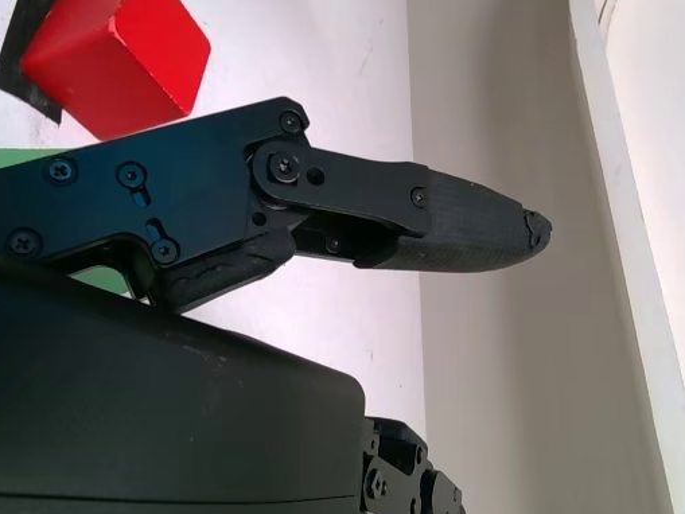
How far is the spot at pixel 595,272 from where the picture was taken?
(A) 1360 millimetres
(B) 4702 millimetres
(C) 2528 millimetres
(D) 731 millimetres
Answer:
D
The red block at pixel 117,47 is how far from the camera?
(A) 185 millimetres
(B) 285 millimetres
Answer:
A
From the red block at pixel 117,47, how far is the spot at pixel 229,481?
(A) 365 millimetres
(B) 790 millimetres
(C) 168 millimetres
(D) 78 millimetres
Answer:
C
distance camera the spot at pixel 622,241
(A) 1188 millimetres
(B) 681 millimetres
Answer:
B
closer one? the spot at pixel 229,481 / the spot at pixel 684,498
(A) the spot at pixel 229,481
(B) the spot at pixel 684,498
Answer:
A
